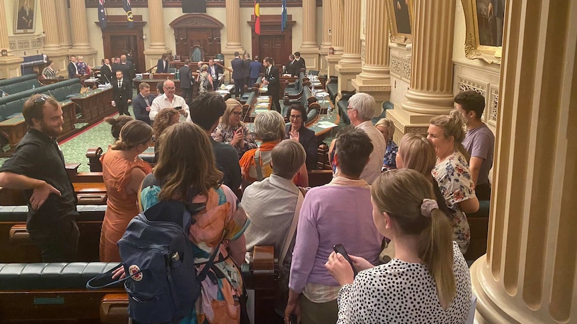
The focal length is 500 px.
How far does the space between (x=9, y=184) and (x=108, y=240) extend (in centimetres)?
66

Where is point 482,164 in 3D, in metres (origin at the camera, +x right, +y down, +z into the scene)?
(1.46, 0.02, 3.78)

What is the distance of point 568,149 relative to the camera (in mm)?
1482

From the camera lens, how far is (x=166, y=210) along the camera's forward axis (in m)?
2.11

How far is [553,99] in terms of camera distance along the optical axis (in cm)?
152

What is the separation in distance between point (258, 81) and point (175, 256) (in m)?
13.9

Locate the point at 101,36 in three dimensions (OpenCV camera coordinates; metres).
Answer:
(-7.97, -5.36, 21.41)

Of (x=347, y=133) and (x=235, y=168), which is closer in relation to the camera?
(x=347, y=133)

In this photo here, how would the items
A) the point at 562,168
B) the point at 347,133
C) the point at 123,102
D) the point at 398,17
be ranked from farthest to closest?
the point at 123,102, the point at 398,17, the point at 347,133, the point at 562,168

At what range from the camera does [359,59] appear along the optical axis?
40.9ft

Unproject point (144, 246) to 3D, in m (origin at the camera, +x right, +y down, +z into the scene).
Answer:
(-0.59, 0.35, 2.06)

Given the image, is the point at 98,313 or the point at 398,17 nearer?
the point at 98,313

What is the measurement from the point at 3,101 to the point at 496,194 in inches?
412

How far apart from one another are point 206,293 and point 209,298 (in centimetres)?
3

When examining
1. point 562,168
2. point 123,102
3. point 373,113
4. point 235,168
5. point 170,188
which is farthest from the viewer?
point 123,102

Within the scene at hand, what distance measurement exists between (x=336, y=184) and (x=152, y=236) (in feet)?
2.74

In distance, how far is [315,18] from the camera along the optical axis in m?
20.9

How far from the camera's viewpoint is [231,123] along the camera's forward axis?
4.66 meters

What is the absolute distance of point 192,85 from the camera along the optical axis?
13625mm

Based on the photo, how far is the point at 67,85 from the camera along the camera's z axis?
13.0 metres

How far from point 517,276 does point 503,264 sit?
0.06 m

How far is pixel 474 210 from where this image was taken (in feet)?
9.49

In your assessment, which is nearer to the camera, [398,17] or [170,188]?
[170,188]
